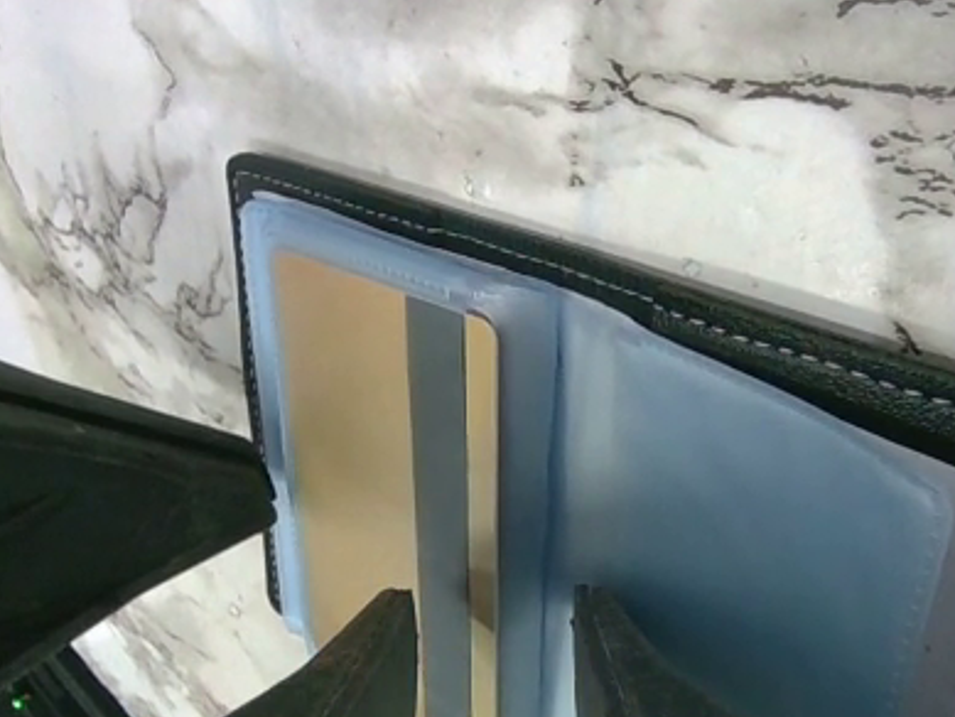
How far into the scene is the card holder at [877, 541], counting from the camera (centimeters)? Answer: around 10.8 cm
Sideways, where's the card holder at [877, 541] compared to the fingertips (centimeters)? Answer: 4.5 cm to the right
